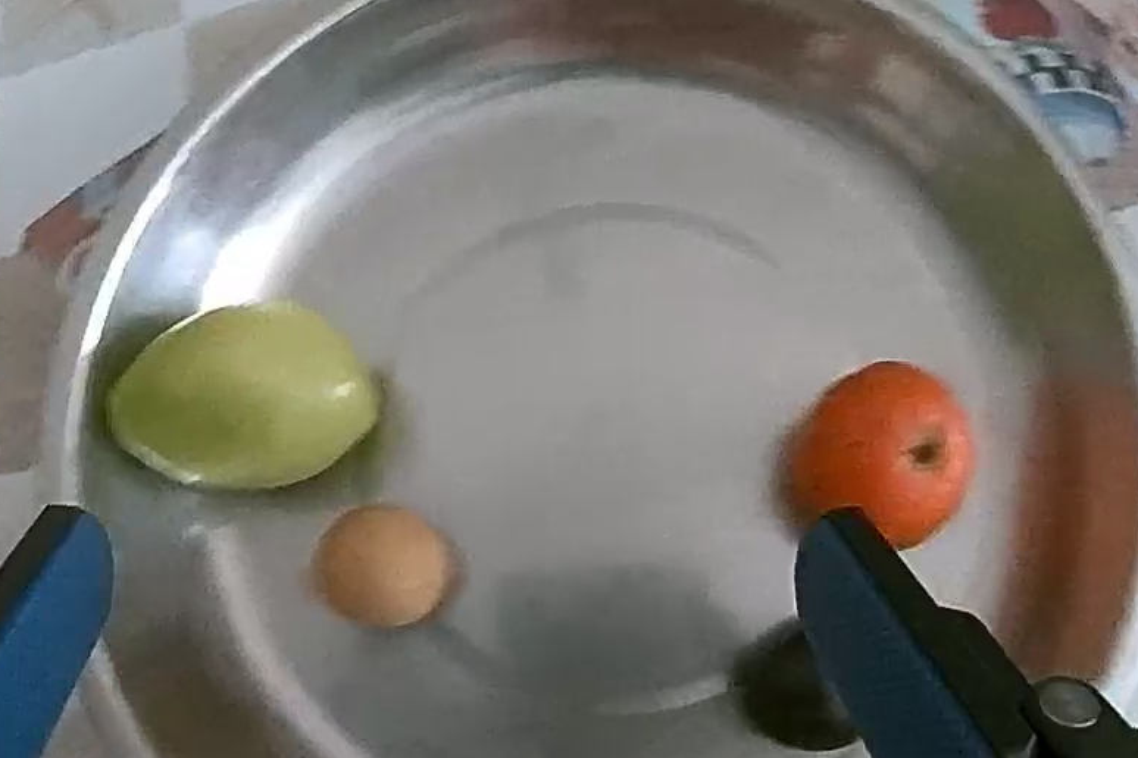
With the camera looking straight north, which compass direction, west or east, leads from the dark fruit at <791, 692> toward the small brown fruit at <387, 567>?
West
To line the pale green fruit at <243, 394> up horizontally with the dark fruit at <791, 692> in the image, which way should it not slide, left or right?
Left
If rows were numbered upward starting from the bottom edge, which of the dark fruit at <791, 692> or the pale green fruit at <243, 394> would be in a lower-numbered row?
The dark fruit
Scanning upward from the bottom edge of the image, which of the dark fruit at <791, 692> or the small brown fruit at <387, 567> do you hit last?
The small brown fruit
